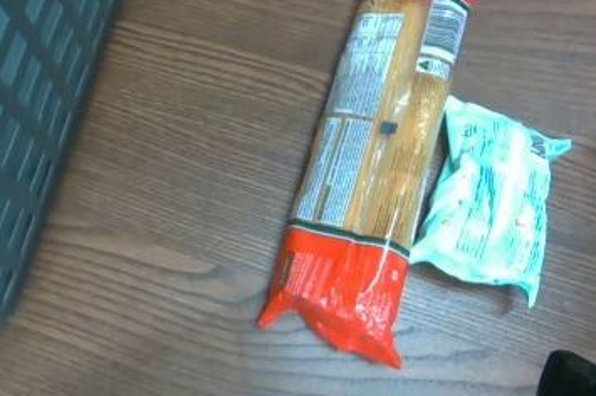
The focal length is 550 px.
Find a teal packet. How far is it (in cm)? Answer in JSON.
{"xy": [486, 222], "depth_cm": 33.7}
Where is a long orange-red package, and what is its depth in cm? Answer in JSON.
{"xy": [348, 240], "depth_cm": 33.3}
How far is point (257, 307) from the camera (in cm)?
36.0
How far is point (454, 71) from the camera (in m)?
0.400
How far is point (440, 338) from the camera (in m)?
0.348
